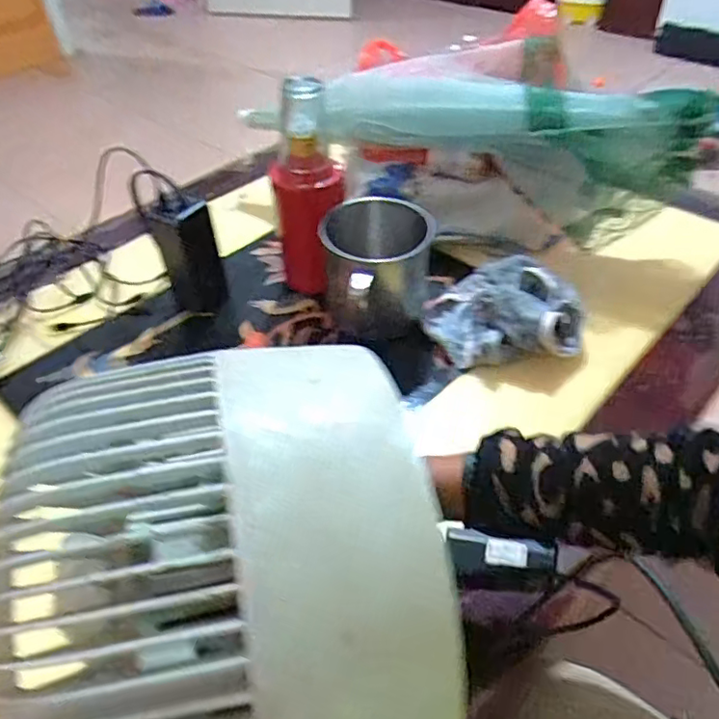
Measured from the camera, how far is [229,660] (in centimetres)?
17.8

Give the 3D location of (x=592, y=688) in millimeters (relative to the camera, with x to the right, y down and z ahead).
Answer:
(171, 242, 438)

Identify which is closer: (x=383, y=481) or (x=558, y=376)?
(x=383, y=481)

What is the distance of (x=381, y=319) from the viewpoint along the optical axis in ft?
2.268

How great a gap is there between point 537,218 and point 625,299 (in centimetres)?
15.6

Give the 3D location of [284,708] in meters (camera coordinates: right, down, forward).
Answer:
(-0.022, 0.104, 0.178)

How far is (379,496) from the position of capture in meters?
0.202

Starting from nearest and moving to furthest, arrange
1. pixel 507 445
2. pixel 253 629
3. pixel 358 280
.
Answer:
pixel 253 629 < pixel 507 445 < pixel 358 280

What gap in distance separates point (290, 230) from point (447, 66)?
29.9 centimetres

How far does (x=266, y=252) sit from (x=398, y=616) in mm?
688

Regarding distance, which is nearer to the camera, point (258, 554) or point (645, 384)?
point (258, 554)

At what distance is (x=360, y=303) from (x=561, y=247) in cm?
31.1

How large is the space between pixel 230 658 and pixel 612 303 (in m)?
0.655

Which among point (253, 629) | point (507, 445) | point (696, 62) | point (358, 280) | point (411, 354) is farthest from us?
point (696, 62)

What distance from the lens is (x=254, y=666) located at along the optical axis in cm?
17.7

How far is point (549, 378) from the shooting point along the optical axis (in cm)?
62.3

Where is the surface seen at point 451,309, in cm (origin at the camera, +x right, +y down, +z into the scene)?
(11.0, -5.9, 71.0)

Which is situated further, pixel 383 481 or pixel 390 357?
pixel 390 357

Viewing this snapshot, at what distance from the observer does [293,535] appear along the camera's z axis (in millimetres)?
190

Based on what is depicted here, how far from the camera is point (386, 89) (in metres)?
0.739

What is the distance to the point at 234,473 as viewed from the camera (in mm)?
198

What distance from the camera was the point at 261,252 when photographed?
829 mm

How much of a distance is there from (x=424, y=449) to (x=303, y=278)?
258 mm
